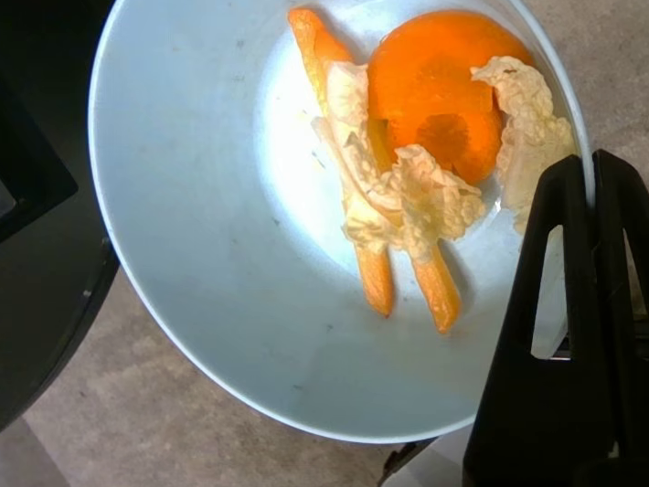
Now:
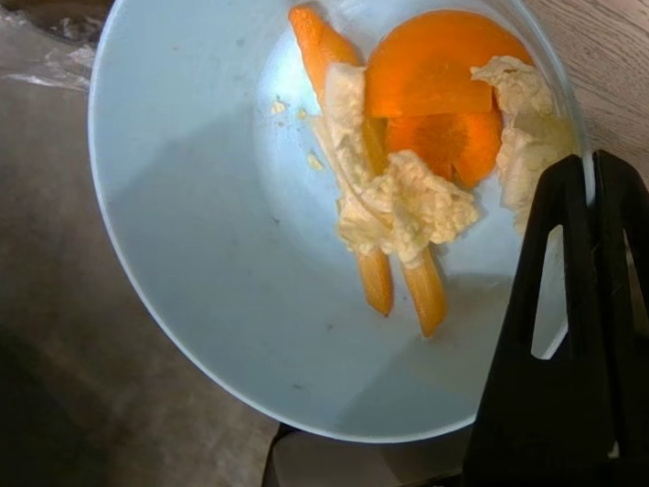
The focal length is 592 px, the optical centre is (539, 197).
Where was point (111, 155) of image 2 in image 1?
moved
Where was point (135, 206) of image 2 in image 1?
moved
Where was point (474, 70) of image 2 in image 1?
moved
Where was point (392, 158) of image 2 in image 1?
moved
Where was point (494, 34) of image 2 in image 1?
moved
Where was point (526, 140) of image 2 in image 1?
moved
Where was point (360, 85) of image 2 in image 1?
moved
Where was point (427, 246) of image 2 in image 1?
moved
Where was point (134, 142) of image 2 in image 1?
moved
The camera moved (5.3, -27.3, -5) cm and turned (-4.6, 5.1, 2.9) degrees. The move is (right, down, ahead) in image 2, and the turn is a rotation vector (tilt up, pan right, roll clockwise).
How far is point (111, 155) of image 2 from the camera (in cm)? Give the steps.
In image 1: it moved, so can't triangulate
Depth by eye ≈ 13.7 cm
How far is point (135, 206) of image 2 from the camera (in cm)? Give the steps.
In image 1: it moved, so can't triangulate
Depth by eye ≈ 14.1 cm
